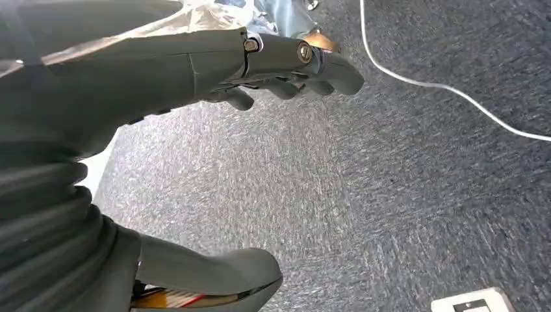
Prompt: Give me the range from the camera to the surface at column 217, row 227.
Response: About 846 mm.

Prompt: Estimate the true distance between the surface at column 279, row 190 and the surface at column 388, row 81.
Response: About 419 mm.

Prompt: For the surface at column 139, row 152 and the surface at column 362, row 264, whose distance to the camera is larger?
Response: The surface at column 139, row 152.

Prompt: What is the depth value of the surface at column 504, row 209?
Response: About 485 mm.

Prompt: I want the depth gap: how far behind the surface at column 435, row 271 is the surface at column 279, row 190?
Response: About 281 mm.

Prompt: Judging from the image, how far is the surface at column 435, row 271 from the surface at column 504, row 209?
Response: About 163 mm.

Prompt: what depth is the surface at column 388, row 81 at
Response: About 749 mm.

